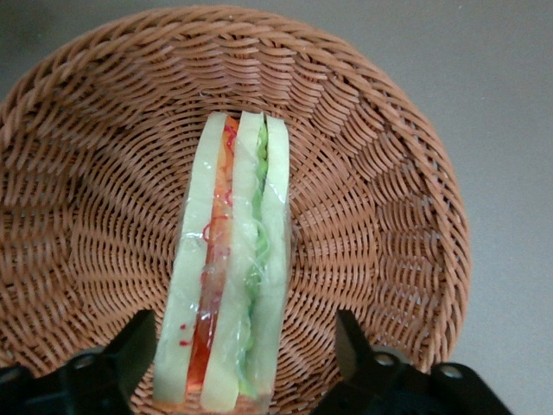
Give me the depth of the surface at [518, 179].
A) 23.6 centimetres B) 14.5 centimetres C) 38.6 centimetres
A)

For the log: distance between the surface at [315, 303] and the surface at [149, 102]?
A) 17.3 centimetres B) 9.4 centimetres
A)

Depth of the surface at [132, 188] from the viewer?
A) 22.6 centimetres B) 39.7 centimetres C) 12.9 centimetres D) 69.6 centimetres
A)

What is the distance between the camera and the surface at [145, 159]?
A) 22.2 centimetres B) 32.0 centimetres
A)

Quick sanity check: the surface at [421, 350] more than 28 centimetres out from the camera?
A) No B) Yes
A)

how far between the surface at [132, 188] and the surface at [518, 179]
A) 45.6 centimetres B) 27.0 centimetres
B)

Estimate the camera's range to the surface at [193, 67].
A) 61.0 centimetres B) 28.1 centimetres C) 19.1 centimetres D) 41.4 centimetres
C)

